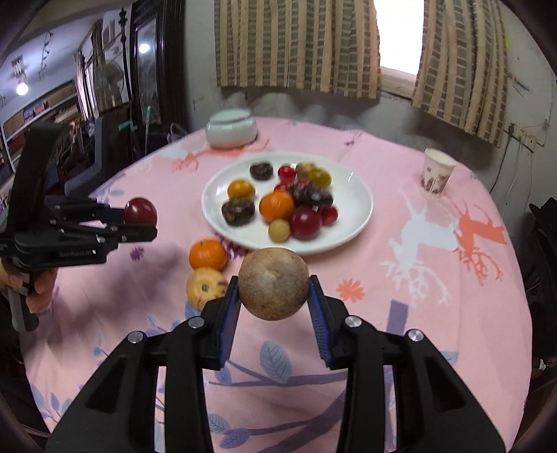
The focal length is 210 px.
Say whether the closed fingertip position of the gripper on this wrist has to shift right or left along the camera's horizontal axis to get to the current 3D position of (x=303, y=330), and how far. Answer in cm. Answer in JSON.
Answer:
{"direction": "right", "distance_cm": 2.6}

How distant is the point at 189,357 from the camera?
5.5 centimetres

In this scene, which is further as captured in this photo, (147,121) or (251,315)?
(147,121)

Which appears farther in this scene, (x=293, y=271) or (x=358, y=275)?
(x=358, y=275)

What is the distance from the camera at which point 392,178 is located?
0.39 meters

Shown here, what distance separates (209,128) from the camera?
492 mm

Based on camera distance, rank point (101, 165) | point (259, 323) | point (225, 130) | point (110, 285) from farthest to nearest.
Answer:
point (101, 165) > point (225, 130) > point (110, 285) > point (259, 323)

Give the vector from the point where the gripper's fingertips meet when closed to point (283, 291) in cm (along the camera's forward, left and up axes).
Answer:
(-2.9, -0.3, 0.6)

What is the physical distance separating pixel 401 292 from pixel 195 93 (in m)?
1.66

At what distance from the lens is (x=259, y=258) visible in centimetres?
11.0

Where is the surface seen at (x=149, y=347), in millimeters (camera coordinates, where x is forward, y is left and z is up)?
(61, 48, -45)

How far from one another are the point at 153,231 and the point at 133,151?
1.88 metres

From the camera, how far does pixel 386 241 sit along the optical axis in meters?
0.27

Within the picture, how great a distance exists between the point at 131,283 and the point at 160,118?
1478 mm

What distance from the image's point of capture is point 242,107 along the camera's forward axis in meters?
1.18

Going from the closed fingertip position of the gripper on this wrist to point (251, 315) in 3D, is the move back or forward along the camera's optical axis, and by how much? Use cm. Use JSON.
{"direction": "forward", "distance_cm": 7.7}

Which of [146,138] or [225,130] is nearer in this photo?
[225,130]

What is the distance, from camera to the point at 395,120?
2.682ft

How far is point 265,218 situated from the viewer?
279 mm

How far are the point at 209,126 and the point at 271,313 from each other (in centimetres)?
52.5

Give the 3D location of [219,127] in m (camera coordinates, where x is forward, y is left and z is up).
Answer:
(0.478, 0.139, 0.249)

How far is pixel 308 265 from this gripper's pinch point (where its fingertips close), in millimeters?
128

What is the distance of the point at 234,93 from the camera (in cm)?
114.0

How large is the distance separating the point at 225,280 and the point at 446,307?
0.858 ft

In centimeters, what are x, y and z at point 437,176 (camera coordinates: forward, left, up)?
(31.6, -31.0, 9.9)

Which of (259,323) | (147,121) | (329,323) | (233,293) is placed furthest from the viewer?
(147,121)

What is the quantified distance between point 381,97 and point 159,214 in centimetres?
102.0
